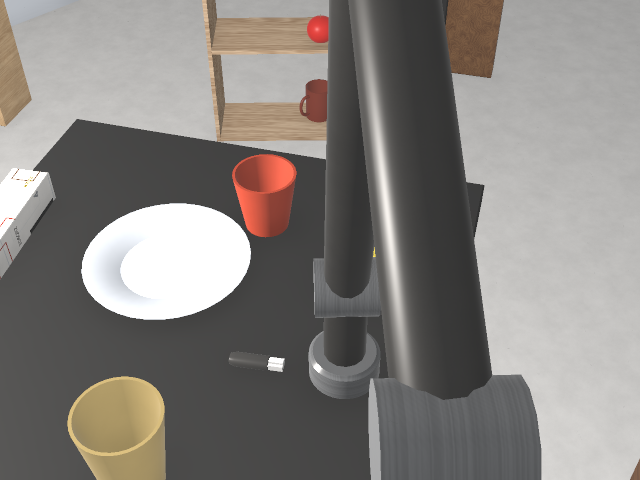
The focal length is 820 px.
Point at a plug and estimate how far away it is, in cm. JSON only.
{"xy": [256, 361], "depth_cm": 81.5}
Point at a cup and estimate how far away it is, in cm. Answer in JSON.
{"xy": [265, 206], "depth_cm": 92.5}
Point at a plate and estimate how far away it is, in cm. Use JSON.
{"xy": [166, 261], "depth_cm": 93.2}
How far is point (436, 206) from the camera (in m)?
0.320
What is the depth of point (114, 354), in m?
0.837
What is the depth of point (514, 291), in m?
2.046
